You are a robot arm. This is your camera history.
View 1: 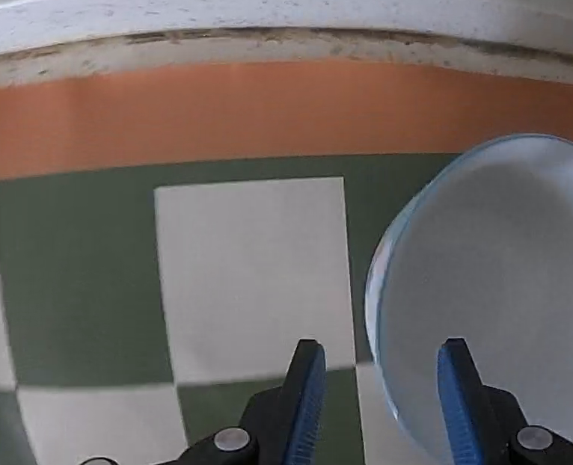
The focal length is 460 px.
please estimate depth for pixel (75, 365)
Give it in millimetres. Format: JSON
{"result_mm": 174}
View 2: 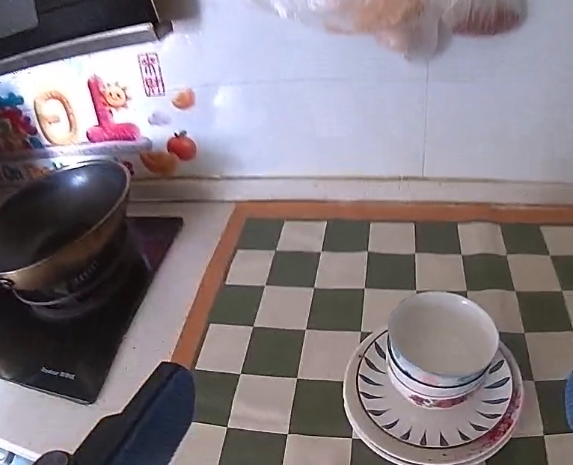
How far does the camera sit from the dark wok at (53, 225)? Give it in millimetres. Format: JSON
{"result_mm": 755}
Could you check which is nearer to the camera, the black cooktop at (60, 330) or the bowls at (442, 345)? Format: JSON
{"result": "bowls"}
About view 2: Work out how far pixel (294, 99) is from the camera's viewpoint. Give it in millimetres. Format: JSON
{"result_mm": 733}
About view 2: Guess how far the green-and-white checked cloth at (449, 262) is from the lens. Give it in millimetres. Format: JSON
{"result_mm": 672}
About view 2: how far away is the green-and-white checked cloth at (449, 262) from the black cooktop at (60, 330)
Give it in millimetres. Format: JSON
{"result_mm": 626}
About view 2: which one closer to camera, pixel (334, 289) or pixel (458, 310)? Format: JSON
{"result": "pixel (458, 310)"}
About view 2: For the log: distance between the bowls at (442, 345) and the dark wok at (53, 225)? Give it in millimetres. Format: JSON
{"result_mm": 674}
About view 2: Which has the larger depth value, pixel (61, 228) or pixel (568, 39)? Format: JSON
{"result": "pixel (61, 228)"}
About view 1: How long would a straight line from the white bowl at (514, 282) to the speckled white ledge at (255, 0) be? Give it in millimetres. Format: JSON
{"result_mm": 146}
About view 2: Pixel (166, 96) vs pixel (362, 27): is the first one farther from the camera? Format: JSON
{"result": true}
